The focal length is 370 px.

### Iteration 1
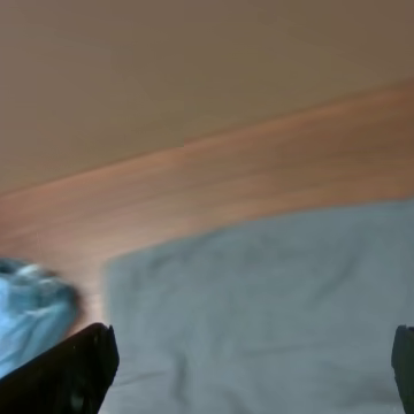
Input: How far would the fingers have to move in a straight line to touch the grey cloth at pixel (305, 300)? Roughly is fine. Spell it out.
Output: Thirty-seven centimetres

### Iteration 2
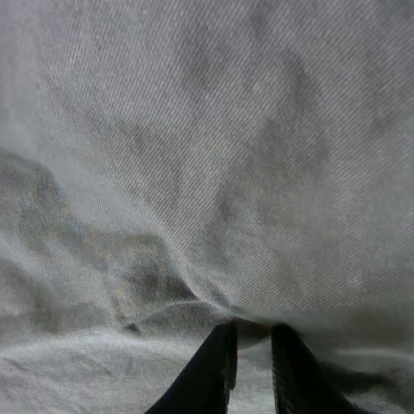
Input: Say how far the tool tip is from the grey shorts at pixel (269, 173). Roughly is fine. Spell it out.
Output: Five centimetres
